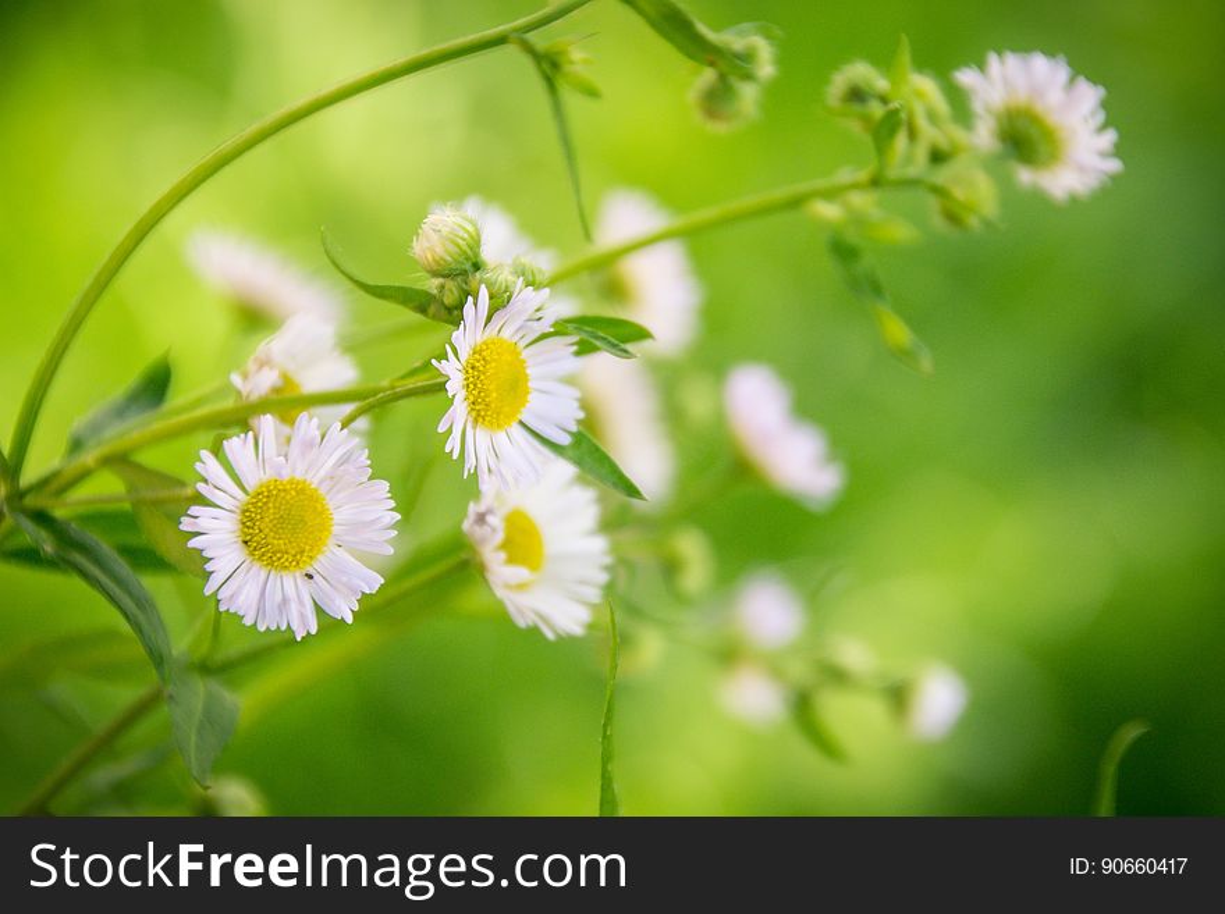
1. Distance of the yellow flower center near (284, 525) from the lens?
The yellow flower center near (284, 525) sits about 155 mm away.
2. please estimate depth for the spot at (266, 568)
The spot at (266, 568) sits about 154 mm away.
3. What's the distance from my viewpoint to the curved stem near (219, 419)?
Roughly 159 mm.
